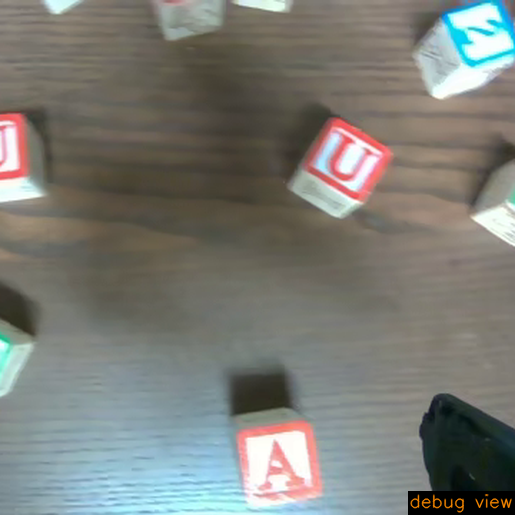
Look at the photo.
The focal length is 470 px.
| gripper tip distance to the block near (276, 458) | 0.108m |
